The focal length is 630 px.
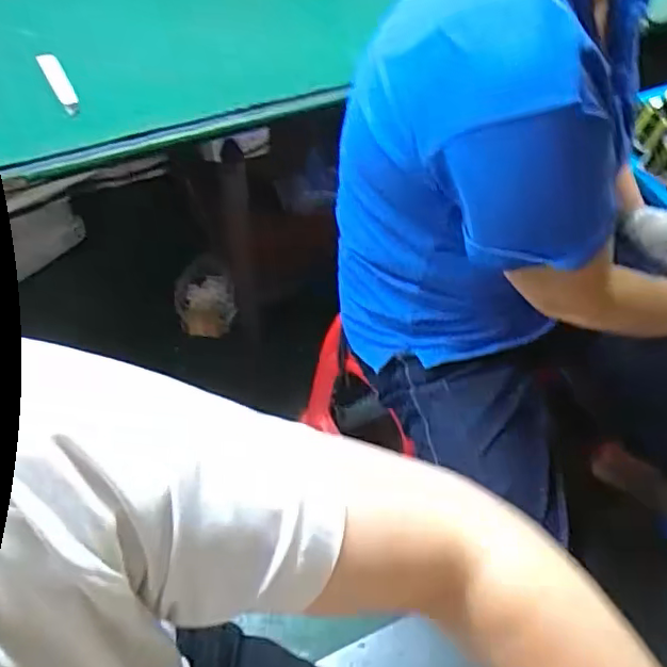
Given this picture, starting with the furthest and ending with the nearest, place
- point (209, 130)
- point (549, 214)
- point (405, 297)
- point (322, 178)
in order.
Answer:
point (322, 178) > point (209, 130) > point (405, 297) > point (549, 214)

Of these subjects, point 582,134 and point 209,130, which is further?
point 209,130

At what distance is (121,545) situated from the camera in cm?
23.2

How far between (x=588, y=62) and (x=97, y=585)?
46.8 centimetres

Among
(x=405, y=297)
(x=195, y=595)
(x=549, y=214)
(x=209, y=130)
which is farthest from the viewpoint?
(x=209, y=130)

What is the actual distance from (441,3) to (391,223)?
0.746 ft

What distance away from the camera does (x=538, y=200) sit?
1.847 ft

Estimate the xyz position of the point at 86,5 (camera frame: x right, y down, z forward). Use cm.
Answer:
(-43.3, -57.6, 110.0)

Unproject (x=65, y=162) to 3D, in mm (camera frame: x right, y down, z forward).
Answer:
(-336, -215, 786)

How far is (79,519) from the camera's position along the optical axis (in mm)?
222

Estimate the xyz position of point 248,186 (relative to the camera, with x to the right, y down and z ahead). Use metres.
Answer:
(-0.201, -0.348, 1.485)

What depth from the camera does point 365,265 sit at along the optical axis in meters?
0.78

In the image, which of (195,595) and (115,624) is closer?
(115,624)

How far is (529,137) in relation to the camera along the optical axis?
1.661 feet

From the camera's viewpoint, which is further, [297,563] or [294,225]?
[294,225]

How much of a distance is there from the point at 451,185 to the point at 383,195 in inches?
4.41

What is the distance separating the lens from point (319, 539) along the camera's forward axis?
0.28m

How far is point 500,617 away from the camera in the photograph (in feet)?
1.03

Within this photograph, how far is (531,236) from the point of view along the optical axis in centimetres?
59.3

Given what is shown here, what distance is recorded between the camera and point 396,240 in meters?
0.71

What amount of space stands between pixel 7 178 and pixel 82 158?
0.325ft

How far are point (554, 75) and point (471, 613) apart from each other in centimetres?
37.6

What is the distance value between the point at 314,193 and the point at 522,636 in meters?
1.22
